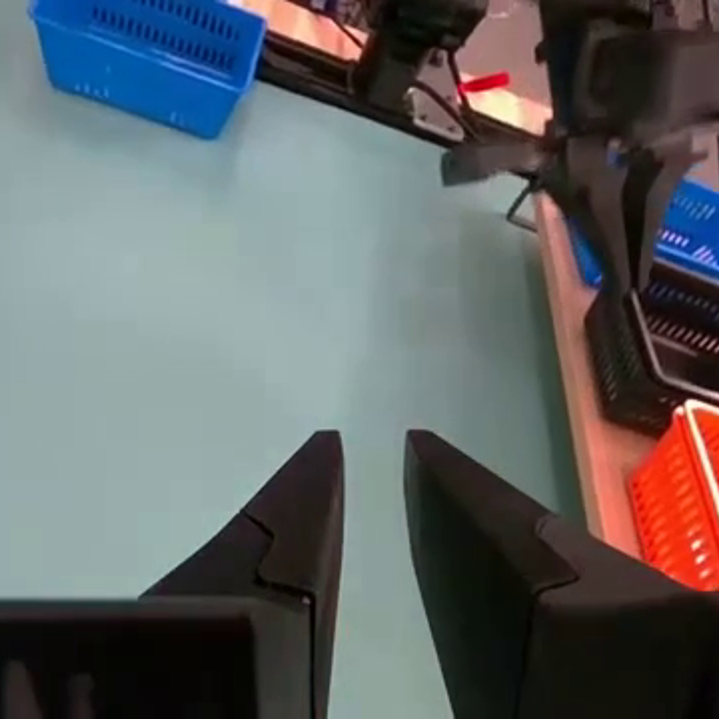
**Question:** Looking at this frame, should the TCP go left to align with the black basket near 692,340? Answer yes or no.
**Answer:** no

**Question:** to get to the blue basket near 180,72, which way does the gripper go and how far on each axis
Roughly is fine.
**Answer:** 11 centimetres to the left / 8 centimetres up / 39 centimetres forward

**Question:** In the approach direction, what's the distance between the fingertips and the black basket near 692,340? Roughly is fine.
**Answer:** 33 centimetres

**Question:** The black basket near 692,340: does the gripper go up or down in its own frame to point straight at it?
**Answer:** down

